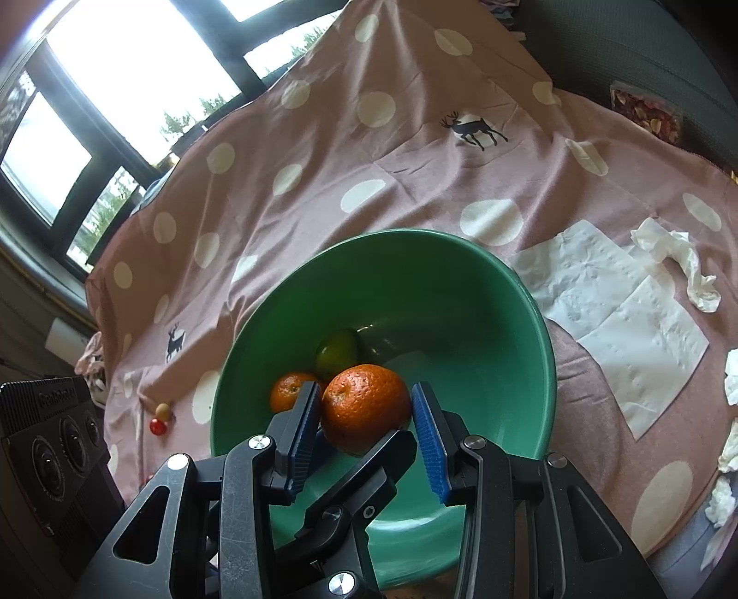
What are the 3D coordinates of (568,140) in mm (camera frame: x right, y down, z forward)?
(250, -220, 238)

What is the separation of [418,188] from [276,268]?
0.201 meters

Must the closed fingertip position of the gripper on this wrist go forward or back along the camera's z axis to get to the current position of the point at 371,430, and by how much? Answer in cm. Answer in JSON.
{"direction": "back", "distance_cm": 2.5}

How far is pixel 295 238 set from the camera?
370 millimetres

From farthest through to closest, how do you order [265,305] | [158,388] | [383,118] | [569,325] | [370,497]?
[383,118] → [158,388] → [265,305] → [569,325] → [370,497]

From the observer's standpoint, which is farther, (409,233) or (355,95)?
(355,95)

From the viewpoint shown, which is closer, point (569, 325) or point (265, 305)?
point (569, 325)

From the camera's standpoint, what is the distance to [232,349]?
0.192m

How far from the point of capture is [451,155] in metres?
0.322

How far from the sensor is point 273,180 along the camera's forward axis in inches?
17.65

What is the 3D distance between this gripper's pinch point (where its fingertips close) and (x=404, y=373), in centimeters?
7.8

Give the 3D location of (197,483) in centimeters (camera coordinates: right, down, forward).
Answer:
(-4.9, 4.8, 6.1)

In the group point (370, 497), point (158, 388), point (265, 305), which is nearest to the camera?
point (370, 497)

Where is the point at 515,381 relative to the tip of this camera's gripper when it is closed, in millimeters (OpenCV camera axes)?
(79, -1, 8)

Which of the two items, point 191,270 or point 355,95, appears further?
point 191,270

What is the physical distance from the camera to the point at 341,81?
38.3 cm

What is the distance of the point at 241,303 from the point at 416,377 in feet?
0.695

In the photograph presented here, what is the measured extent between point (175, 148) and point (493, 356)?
1.422 meters

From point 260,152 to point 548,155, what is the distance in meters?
0.483

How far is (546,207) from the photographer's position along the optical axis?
0.683 ft

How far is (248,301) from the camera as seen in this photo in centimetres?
29.3

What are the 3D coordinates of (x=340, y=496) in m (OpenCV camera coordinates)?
(-0.009, 0.059, 0.080)

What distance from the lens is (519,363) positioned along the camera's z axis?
13.2 centimetres

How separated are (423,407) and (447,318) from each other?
10.6 centimetres

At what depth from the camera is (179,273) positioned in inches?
19.59

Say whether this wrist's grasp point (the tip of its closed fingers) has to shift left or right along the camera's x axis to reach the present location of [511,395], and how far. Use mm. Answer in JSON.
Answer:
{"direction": "right", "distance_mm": 79}

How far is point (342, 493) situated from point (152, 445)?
39.8cm
